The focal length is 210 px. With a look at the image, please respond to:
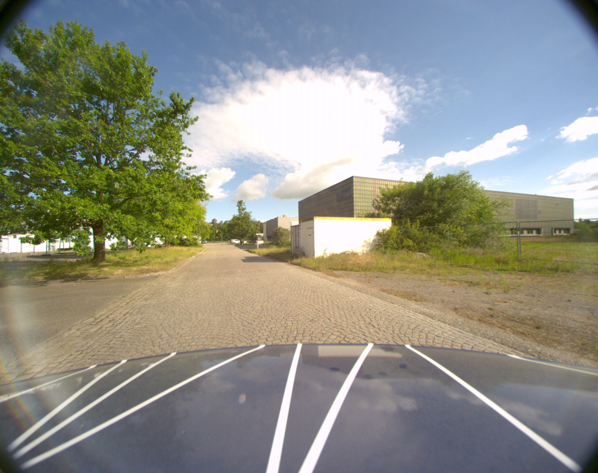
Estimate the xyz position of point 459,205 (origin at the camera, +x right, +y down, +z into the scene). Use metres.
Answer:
(11.49, -2.38, 15.17)

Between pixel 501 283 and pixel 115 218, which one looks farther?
pixel 115 218

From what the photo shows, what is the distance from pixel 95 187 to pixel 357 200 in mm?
28320

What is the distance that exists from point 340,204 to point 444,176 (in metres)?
17.0

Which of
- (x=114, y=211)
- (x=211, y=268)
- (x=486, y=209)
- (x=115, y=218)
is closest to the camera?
(x=115, y=218)

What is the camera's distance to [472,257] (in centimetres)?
1135

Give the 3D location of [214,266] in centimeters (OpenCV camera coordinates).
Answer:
(-548, 176, 1337)

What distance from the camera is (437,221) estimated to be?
16099 mm

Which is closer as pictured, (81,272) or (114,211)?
(114,211)

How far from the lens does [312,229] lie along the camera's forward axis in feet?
43.7

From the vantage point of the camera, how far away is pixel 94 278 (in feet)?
29.3

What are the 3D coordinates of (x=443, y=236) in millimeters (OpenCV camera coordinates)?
(11176, -157, 16429)

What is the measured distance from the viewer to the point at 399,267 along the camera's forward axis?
1000 centimetres

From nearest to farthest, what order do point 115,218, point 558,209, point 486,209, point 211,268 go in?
point 115,218, point 211,268, point 486,209, point 558,209

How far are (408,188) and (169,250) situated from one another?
23.4m

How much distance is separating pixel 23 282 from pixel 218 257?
12024 mm

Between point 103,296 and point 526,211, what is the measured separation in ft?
229

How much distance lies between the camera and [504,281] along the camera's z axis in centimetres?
705

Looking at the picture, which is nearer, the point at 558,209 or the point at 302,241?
the point at 302,241

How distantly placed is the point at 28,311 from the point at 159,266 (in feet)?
22.6

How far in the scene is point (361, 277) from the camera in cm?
800

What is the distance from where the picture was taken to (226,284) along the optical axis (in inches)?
311

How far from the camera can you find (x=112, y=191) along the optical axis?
8316mm
